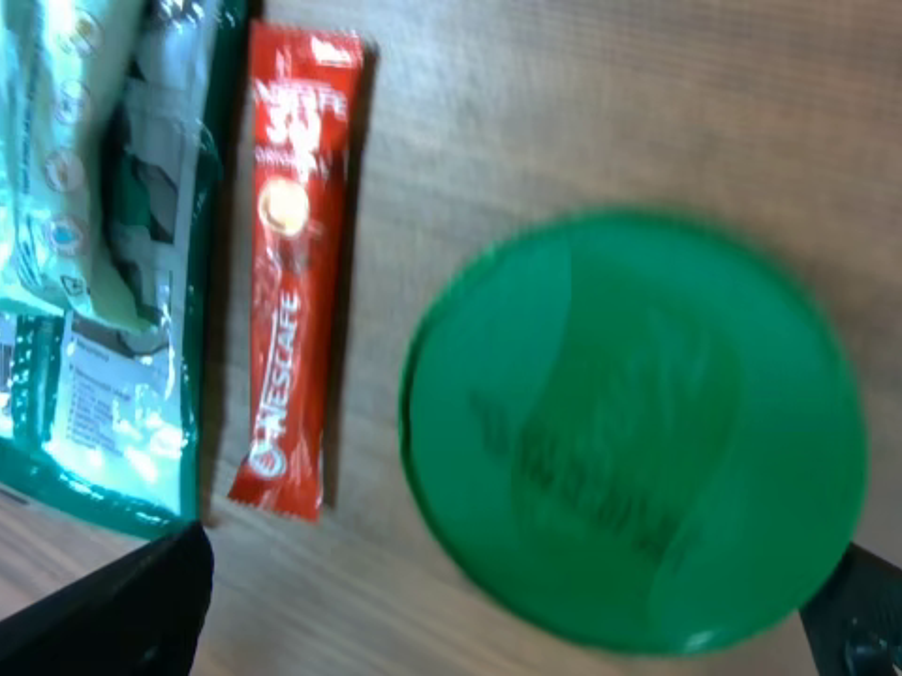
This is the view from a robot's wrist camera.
Does nudging the green glove package @ (62, 393) on its left side, as the camera sees it, move it closer or farther, relative to the packet @ (309, 62)?
closer

Suppose the green glove package @ (62, 393) was accidentally set down in the packet @ (309, 62)'s spot. To return it, should it go left or right in this view?
left

A caption banner slides in from one edge of the photo. From which edge, bottom or top, must it come to cover the green glove package @ (62, 393) before the packet @ (309, 62)?
bottom

If a horizontal line sweeps down the photo from its top edge, which would it touch first, the packet @ (309, 62) or the green glove package @ (62, 393)?
the packet

